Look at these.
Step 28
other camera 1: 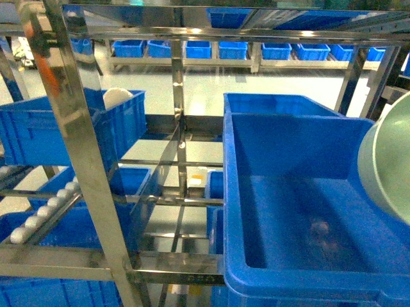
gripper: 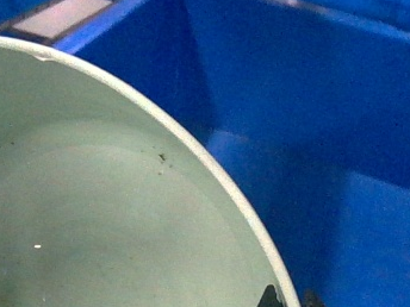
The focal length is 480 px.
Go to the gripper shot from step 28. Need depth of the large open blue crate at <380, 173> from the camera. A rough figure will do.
21 inches

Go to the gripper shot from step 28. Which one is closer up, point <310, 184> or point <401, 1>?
Point <310, 184>

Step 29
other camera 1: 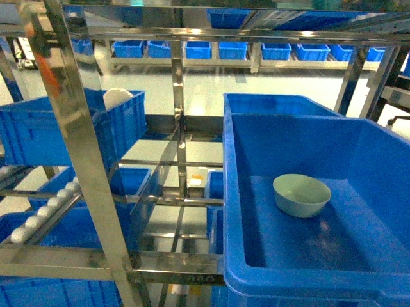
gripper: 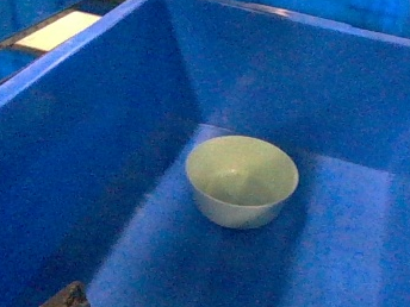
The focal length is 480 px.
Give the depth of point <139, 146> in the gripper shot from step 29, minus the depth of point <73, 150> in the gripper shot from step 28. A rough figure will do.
18 inches

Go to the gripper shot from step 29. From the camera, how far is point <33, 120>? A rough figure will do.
15 inches

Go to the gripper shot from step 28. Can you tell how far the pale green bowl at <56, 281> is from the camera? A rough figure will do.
5 inches

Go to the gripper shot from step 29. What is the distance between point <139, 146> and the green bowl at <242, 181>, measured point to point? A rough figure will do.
5 inches

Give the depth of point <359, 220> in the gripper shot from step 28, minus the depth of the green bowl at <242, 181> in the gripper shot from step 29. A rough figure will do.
-3 inches

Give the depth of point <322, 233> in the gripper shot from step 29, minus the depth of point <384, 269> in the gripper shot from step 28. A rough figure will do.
3 inches

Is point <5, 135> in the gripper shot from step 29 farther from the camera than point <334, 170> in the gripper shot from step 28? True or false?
False

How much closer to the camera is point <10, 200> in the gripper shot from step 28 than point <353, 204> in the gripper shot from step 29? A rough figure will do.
17 inches

